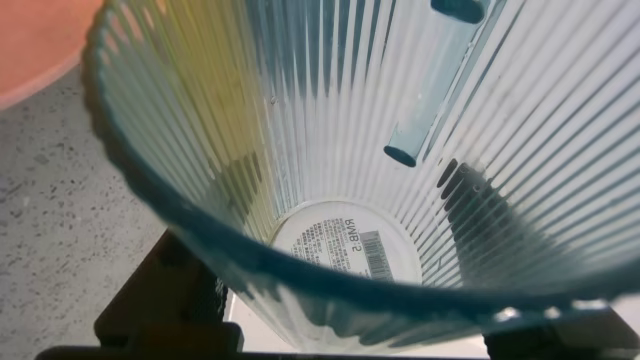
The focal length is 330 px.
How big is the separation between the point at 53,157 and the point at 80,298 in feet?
0.38

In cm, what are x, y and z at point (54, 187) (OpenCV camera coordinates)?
(-14.1, 0.2, 17.2)

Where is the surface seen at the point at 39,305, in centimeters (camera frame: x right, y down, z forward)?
(-16.8, 7.3, 19.4)

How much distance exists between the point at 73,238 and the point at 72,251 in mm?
10

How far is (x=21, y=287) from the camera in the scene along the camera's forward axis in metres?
0.18

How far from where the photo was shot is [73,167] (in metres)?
0.18

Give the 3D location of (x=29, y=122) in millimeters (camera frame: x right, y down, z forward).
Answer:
(-132, -28, 147)

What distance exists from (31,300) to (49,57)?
18.1 cm

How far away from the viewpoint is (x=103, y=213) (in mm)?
215

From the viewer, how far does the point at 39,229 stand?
17.3 centimetres

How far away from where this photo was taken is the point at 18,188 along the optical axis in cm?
15.4

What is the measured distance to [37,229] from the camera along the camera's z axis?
0.564ft

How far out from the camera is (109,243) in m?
0.23

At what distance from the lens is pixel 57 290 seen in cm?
20.3

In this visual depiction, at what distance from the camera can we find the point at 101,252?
0.751 ft
